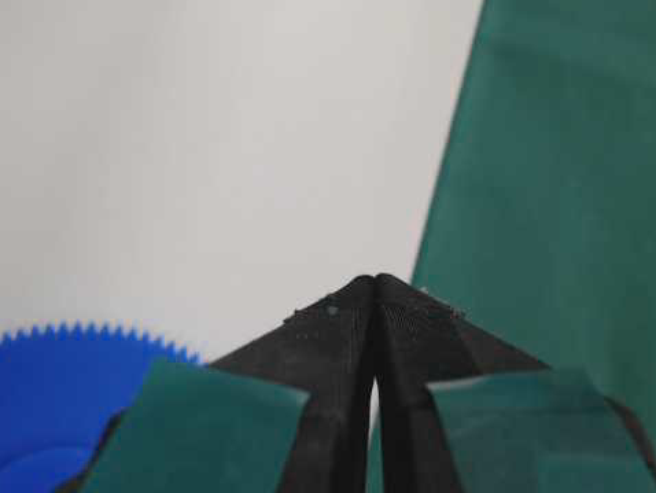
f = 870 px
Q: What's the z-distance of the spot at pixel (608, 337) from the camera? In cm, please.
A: 34.2 centimeters
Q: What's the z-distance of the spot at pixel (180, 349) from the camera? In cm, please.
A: 29.8 centimeters
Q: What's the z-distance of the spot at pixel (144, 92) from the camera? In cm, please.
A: 34.5 centimeters
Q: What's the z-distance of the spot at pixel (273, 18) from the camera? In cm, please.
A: 37.3 centimeters
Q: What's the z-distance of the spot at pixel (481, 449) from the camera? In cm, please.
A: 7.5 centimeters
